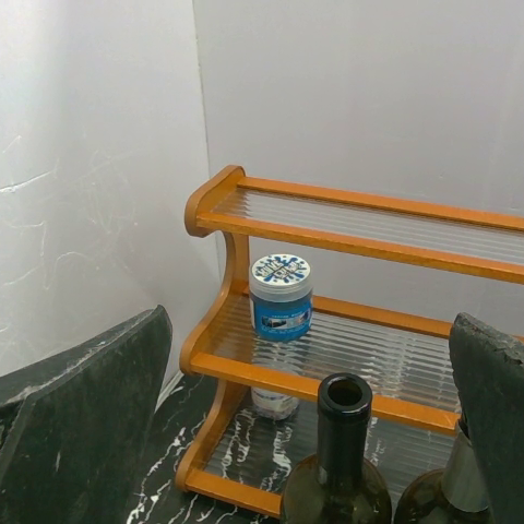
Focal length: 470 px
To make the dark bottle located at [336, 493] as far from the camera as the blue-labelled jar, which way would the dark bottle located at [336, 493] need to move, toward the camera or away from the camera?
a. away from the camera b. toward the camera
=> a. away from the camera
Cutting away the image from the bottom up, is the dark bottle located at [336, 493] gone before the blue-labelled jar?
a. no b. yes
=> b. yes
If the blue-labelled jar gets picked up only if it is not farther from the camera than the dark bottle located at [336, 493], does the blue-labelled jar get picked up?
a. no b. yes
=> a. no
